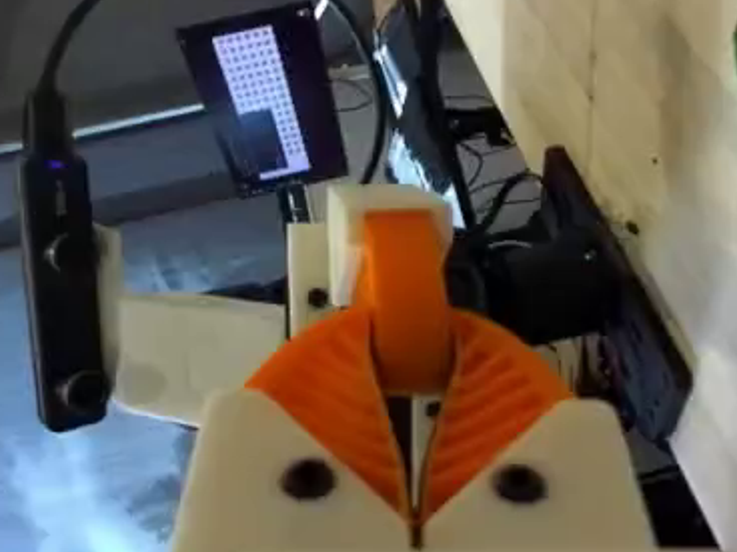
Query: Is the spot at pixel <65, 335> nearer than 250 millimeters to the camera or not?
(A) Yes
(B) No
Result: (B) No
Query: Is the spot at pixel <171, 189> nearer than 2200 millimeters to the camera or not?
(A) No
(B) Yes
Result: (A) No
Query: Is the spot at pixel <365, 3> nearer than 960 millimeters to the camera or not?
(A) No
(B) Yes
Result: (A) No
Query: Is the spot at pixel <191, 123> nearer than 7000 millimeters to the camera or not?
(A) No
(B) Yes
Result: (B) Yes
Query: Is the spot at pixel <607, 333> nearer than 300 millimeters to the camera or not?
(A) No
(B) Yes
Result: (A) No
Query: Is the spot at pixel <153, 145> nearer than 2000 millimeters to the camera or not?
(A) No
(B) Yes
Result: (A) No
